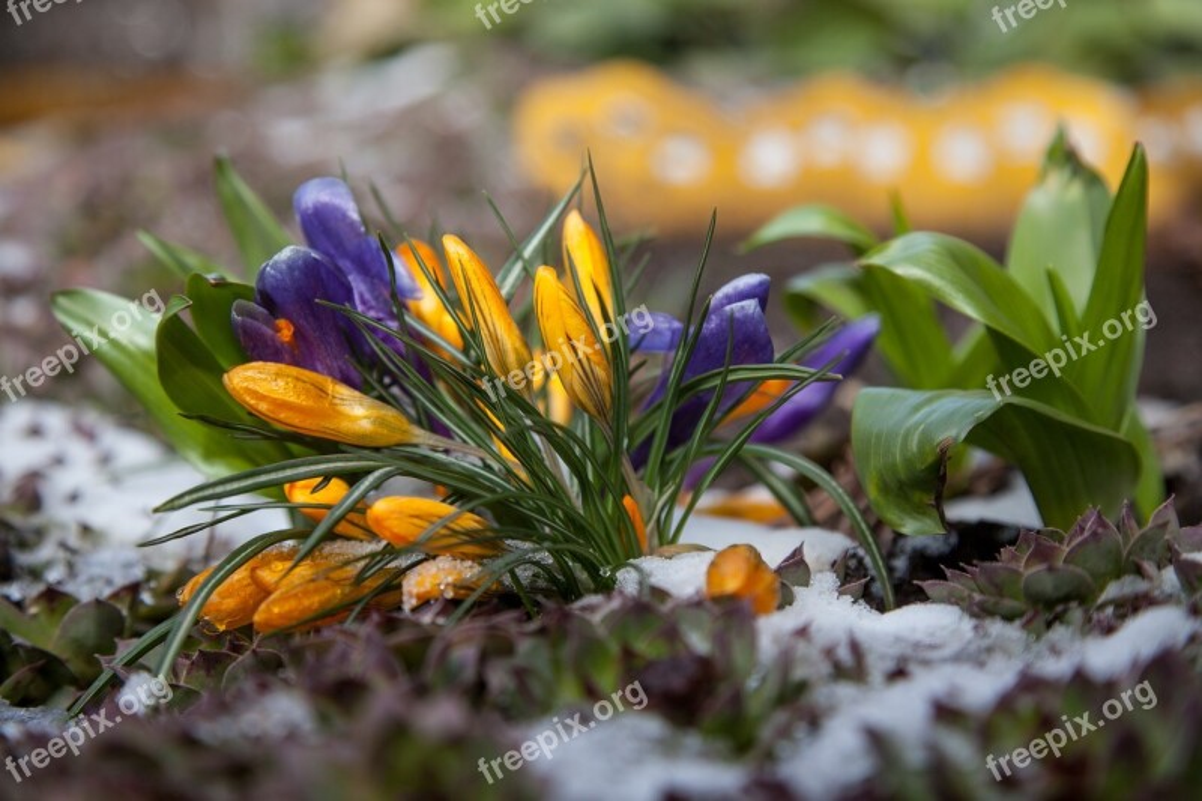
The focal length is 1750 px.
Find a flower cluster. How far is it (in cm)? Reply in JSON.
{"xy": [478, 448], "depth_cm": 36.7}
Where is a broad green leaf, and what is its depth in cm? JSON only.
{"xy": [993, 427], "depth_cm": 39.8}
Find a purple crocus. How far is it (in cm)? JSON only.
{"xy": [745, 349], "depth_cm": 37.6}
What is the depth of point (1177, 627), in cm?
31.8
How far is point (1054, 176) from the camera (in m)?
0.46
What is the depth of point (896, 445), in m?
0.36
